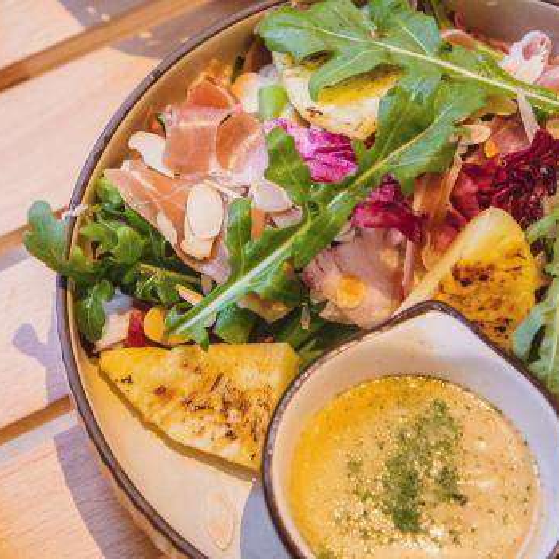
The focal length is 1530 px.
How far does the grilled pineapple slice at x=206, y=392 sit from the arugula leaf at x=333, y=206? In centimetres, please. Number only.
7.4
Give me the width of the grilled pineapple slice at x=206, y=392, please. In centimetres, please. Number only.
3.5
Before I do anything, I need to know how wide the arugula leaf at x=333, y=206 is. In centimetres, please. Number only.
3.7
Actual length of the arugula leaf at x=333, y=206, please. In centimetres, please. Number only.
12.7
What's the depth to the cured ham slice at x=166, y=211? In centimetres, please. Number only.
52.3
